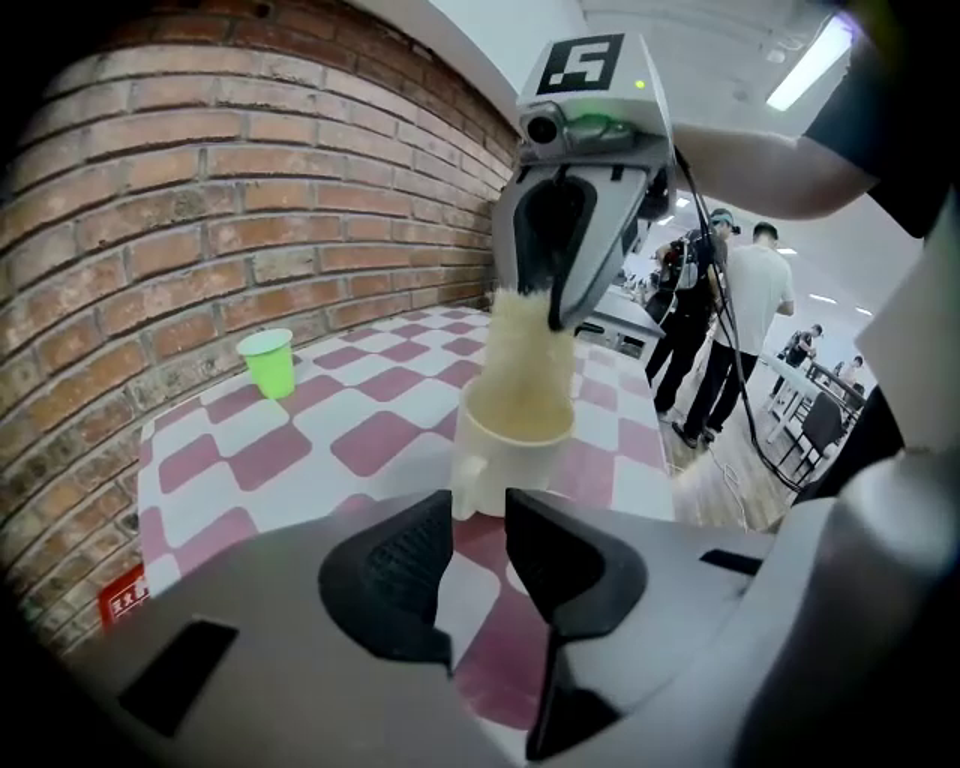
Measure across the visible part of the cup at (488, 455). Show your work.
True size ≈ 6.9 cm
Endpoints: (453, 447), (551, 471)
Size in the image = √((551 − 453)² + (471 − 447)²) = 101 px
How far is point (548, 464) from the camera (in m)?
0.142
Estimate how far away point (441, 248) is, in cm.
62.2
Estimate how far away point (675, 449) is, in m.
1.415
